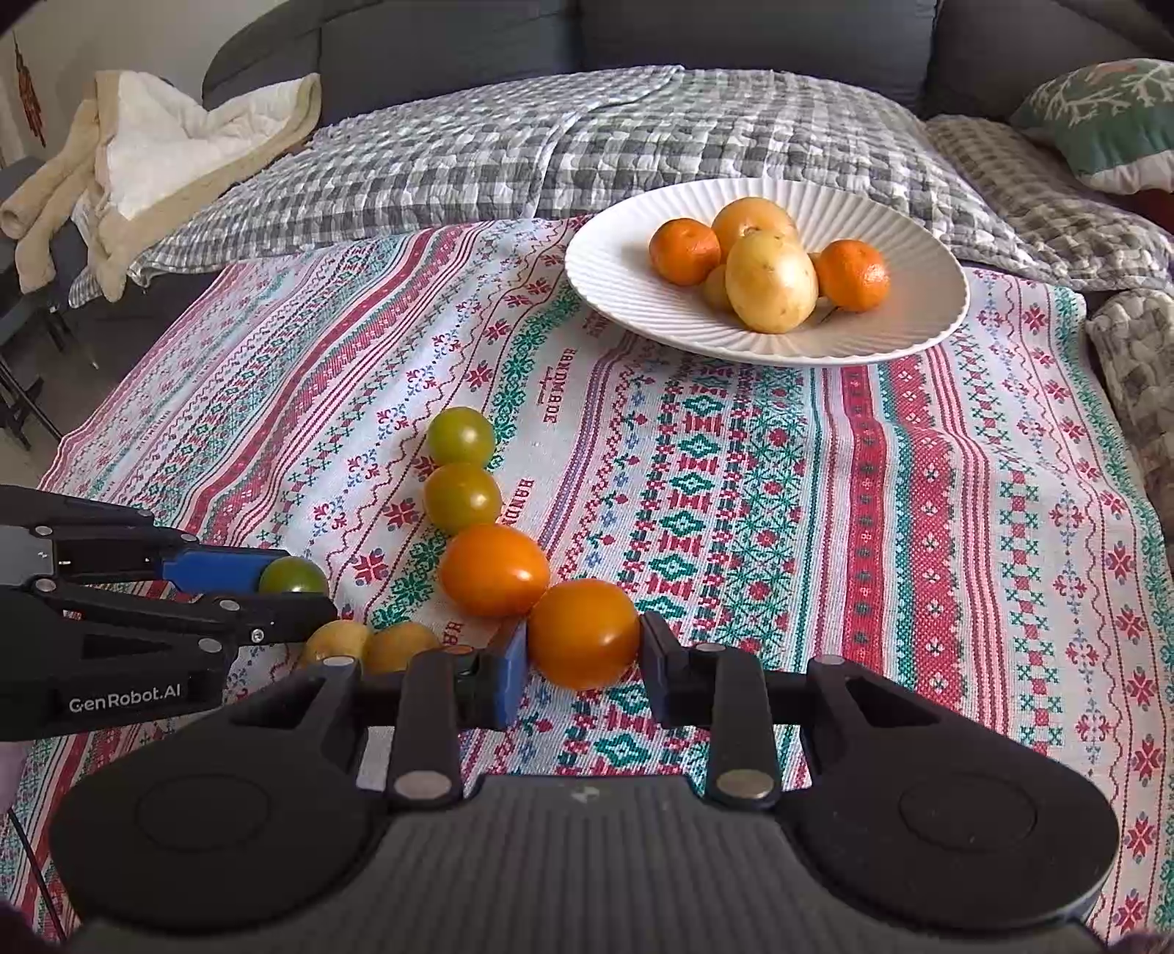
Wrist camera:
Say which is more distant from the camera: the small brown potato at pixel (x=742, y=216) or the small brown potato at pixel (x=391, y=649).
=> The small brown potato at pixel (x=742, y=216)
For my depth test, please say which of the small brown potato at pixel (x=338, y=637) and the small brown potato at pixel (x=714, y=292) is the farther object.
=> The small brown potato at pixel (x=714, y=292)
